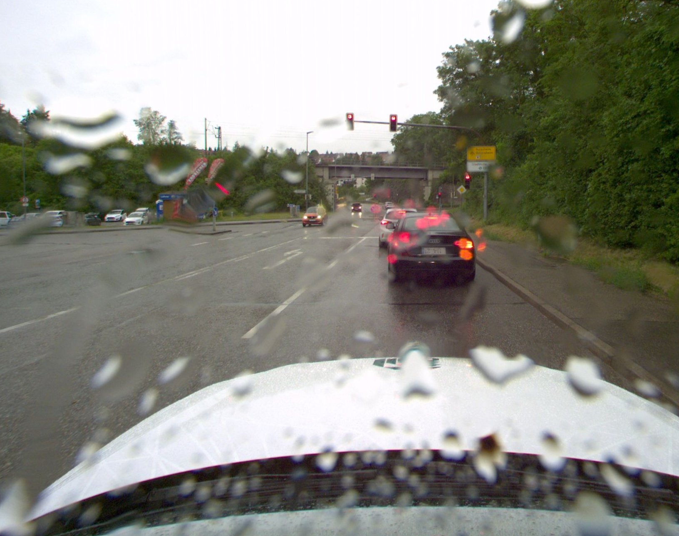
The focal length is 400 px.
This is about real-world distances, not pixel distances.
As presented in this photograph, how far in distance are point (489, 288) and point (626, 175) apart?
14.6ft

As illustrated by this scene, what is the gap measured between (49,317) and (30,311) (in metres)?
0.60

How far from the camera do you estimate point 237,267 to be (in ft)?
35.3

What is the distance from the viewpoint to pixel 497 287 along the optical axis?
7.07 metres

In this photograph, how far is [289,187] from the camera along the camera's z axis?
66.8 meters

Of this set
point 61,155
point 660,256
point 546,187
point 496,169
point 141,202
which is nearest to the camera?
point 660,256

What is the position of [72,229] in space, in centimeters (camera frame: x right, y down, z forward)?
(-2294, -376, 3937)

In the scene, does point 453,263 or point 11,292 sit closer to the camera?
point 453,263

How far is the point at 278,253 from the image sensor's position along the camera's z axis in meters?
13.8

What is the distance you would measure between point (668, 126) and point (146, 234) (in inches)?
1120

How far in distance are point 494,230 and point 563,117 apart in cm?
694

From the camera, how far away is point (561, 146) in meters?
11.5

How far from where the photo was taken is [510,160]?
2392 centimetres

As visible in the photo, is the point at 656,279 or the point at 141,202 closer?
the point at 656,279

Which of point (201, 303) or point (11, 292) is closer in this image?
point (201, 303)

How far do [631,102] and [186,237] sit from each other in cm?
2132

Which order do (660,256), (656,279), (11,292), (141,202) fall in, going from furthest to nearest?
1. (141,202)
2. (11,292)
3. (660,256)
4. (656,279)

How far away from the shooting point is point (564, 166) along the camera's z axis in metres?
11.8

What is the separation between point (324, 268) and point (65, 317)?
16.7 feet

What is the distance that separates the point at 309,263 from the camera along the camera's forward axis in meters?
11.0

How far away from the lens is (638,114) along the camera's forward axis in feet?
25.1

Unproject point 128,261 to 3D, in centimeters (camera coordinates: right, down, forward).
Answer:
(-621, -32, 1346)

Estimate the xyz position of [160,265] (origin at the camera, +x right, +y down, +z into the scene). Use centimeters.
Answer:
(-472, -17, 1196)
